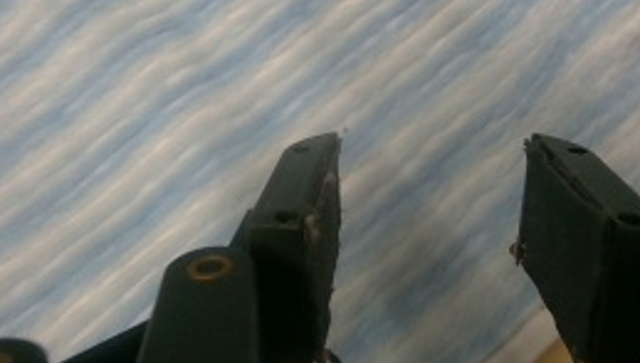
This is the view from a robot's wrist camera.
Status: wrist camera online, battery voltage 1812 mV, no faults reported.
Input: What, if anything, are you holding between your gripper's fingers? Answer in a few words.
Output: Nothing.
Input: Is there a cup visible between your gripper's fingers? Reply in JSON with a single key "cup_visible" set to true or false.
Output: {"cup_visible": false}
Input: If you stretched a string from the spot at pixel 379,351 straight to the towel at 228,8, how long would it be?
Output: roughly 98mm
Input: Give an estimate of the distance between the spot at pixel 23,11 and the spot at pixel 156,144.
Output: It's about 56mm.
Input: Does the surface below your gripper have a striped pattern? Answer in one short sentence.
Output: Yes, it has blue and white stripes.
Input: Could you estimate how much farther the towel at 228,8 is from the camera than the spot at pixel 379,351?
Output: Around 22mm deeper.
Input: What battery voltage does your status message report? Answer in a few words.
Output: 1812 mV
